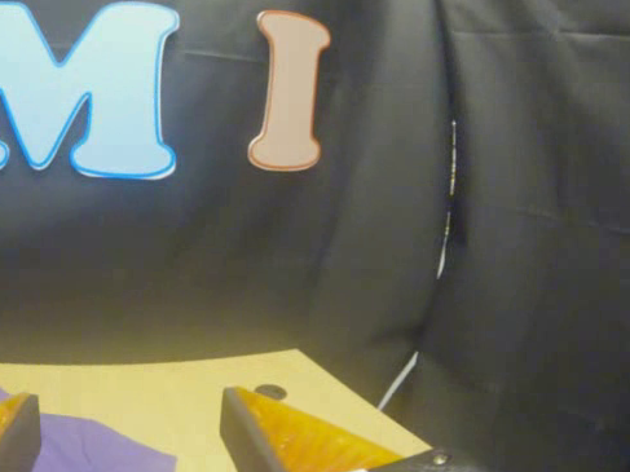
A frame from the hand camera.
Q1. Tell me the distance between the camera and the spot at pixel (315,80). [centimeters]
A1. 70.0 centimetres.

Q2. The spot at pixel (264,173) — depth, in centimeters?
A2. 66.9 centimetres.

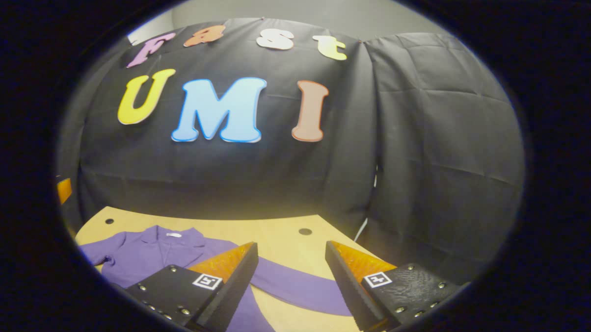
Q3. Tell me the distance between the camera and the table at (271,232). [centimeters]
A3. 50.3 centimetres.

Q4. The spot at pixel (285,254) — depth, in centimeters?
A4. 39.1 centimetres.

